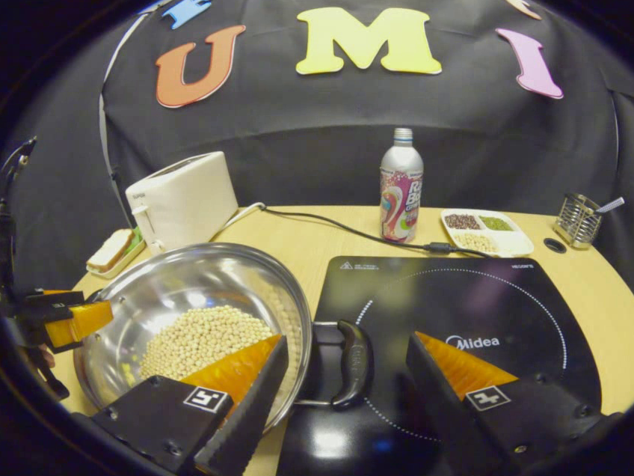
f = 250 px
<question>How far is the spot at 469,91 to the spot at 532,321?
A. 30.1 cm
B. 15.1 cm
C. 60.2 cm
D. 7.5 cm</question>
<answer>C</answer>
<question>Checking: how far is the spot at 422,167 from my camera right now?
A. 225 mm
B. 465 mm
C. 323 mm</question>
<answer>C</answer>
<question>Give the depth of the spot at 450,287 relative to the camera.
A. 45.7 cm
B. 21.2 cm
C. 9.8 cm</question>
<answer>B</answer>
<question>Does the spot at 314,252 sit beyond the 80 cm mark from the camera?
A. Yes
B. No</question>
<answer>B</answer>
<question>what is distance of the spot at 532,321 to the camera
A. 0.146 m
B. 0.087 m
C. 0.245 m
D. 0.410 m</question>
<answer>A</answer>
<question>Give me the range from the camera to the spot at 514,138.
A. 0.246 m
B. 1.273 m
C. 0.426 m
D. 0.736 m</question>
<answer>C</answer>
